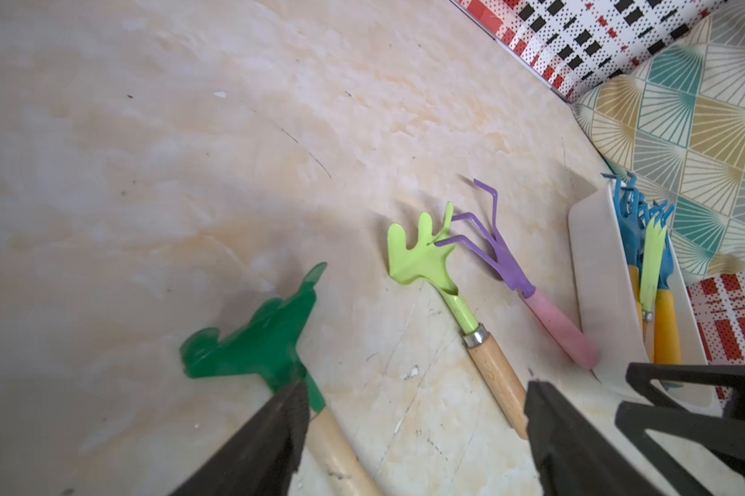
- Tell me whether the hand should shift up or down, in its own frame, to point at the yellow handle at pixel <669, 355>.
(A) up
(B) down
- B
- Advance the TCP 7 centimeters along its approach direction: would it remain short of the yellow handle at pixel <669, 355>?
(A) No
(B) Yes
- B
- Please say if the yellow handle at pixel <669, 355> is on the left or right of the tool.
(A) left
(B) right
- B
